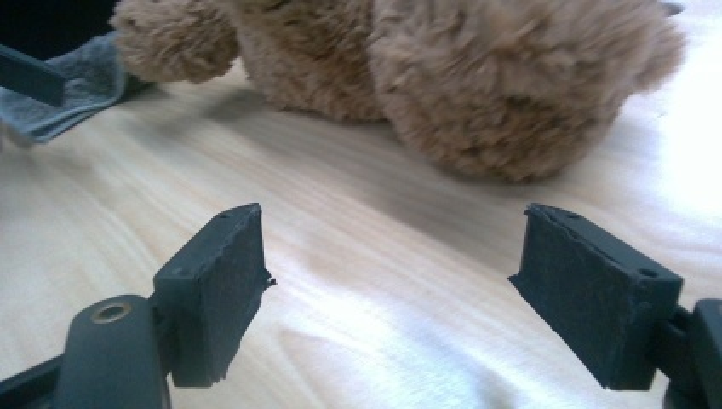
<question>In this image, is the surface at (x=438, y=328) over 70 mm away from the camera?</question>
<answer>yes</answer>
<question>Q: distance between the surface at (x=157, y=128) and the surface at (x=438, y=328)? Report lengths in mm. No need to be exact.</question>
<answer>266 mm</answer>
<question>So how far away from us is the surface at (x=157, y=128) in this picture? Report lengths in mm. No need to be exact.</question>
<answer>292 mm</answer>
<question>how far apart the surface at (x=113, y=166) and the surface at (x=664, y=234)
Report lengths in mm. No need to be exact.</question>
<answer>324 mm</answer>
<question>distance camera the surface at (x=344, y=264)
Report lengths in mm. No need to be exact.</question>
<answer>168 mm</answer>
